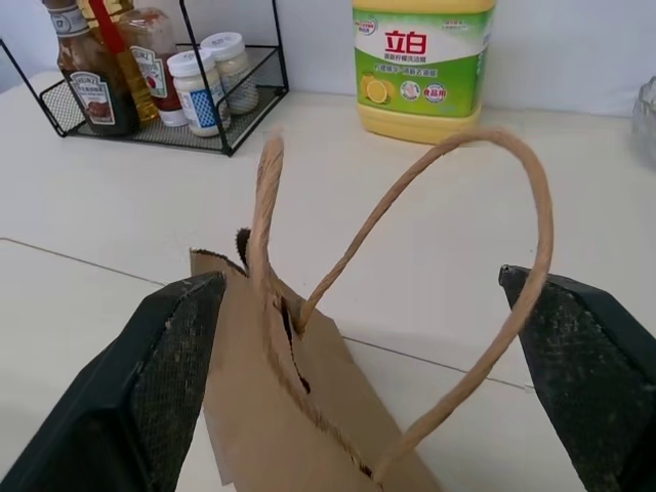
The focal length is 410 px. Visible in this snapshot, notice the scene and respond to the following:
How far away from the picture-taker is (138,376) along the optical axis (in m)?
0.060

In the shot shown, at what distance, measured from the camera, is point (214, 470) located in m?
0.241

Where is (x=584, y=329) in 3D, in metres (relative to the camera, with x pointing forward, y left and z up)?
(0.071, -0.046, -0.015)

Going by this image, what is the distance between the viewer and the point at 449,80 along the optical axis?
423 mm

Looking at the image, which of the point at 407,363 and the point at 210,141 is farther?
the point at 210,141

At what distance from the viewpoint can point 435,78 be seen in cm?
42.6

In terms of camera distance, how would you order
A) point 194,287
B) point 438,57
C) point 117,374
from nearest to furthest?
point 117,374 → point 194,287 → point 438,57

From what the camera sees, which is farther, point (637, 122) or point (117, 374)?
point (637, 122)

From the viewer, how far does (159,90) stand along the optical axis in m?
0.542

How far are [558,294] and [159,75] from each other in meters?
0.567

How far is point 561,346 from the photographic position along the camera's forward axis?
0.255 feet

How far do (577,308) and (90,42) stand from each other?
0.598 meters

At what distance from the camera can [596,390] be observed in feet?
0.222

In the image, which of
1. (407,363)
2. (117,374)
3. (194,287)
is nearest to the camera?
(117,374)

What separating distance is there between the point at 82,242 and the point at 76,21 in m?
0.273

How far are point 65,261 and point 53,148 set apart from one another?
0.878 ft

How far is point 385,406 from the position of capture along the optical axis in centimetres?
26.7

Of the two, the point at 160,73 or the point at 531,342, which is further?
the point at 160,73

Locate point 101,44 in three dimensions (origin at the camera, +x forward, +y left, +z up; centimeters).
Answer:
(50.5, 28.0, 25.6)

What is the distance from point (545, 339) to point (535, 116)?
0.513 m

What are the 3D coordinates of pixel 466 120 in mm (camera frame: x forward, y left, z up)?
(450, -160, 141)

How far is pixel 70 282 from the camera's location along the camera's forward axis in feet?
1.249
